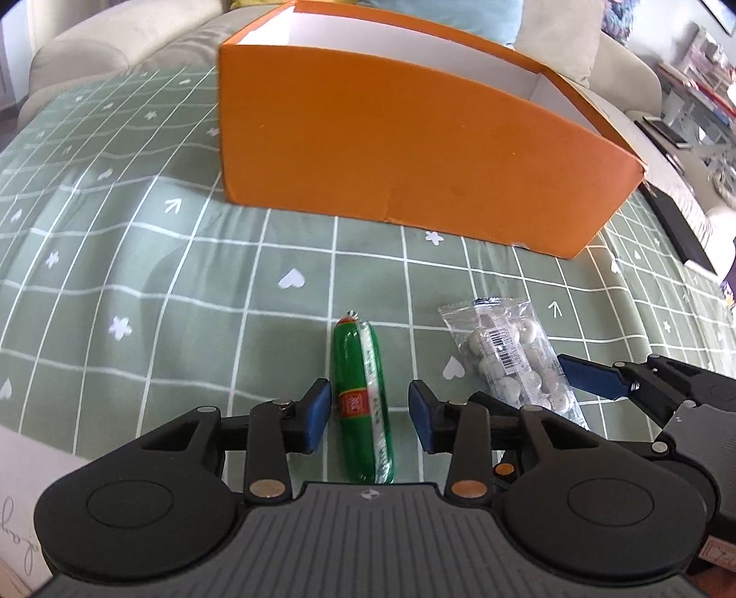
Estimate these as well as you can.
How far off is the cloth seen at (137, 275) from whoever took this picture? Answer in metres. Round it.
about 0.17 metres

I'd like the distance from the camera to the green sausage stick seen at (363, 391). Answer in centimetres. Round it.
about 14 centimetres

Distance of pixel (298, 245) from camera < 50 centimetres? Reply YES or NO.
YES

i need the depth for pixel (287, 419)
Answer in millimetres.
about 99 millimetres

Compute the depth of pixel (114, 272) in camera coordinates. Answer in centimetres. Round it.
about 17 centimetres

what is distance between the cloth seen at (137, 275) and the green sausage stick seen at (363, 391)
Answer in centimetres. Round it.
about 15 centimetres

